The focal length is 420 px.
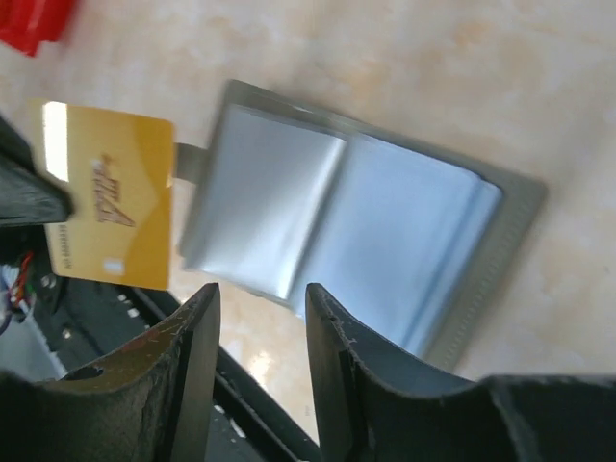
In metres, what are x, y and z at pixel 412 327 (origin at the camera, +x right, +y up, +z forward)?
(0.044, -0.042, 0.182)

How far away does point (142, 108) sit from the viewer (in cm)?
30.4

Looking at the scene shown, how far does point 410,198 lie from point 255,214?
0.239 feet

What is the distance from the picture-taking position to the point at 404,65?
0.193m

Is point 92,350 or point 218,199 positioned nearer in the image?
point 218,199

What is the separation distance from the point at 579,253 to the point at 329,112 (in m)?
0.121

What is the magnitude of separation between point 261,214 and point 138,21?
0.211 m

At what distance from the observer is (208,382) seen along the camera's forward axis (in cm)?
11.2

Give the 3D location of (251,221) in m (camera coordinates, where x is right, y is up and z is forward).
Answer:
(-0.028, 0.004, 0.205)

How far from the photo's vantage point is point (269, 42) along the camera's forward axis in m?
0.236

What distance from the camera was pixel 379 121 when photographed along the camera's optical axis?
201 millimetres

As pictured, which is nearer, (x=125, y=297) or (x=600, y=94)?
(x=600, y=94)

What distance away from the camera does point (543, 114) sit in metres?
0.164

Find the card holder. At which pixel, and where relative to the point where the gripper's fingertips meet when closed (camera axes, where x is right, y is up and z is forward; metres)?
(347, 231), offset (0.035, 0.021, 0.050)

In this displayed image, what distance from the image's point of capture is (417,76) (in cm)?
19.0

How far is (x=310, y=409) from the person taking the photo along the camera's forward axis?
226 millimetres

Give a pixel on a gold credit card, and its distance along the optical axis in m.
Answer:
(110, 208), 0.165 m

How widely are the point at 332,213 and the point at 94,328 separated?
0.255 metres

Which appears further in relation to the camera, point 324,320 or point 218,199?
point 218,199
